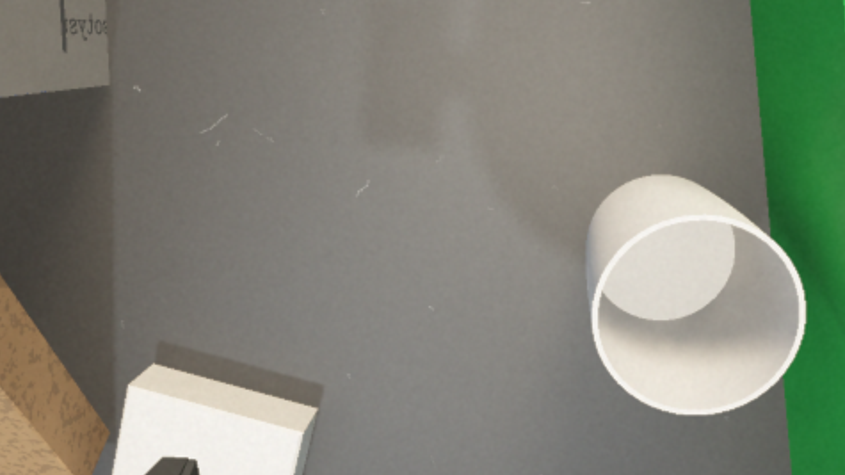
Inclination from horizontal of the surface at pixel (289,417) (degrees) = 90
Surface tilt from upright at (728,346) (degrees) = 1
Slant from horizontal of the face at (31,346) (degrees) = 90
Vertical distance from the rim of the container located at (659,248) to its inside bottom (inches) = 2
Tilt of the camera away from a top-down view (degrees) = 16
